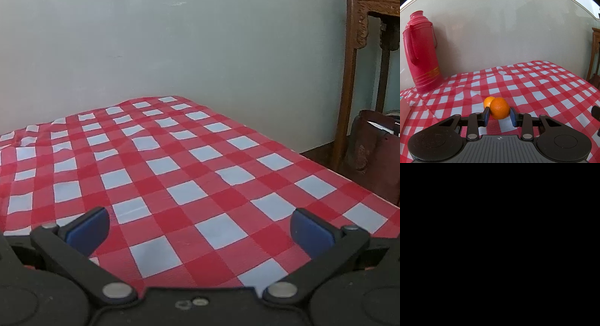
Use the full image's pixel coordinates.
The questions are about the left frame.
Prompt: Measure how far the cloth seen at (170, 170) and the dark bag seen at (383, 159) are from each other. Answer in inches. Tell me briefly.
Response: approx 24.9 in

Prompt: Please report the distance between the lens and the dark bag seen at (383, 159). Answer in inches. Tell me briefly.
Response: It's 25.5 in away.

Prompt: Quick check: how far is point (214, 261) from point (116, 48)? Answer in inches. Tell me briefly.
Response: I'd say 18.0 in.

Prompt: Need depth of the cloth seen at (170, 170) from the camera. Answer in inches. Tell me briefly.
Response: Roughly 11.9 in.

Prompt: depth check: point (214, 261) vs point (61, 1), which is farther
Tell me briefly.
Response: Point (61, 1) is farther.

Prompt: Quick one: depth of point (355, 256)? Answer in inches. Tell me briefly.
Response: About 2.8 in from the camera.

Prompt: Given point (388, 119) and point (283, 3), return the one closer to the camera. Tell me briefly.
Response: Point (283, 3), I think.

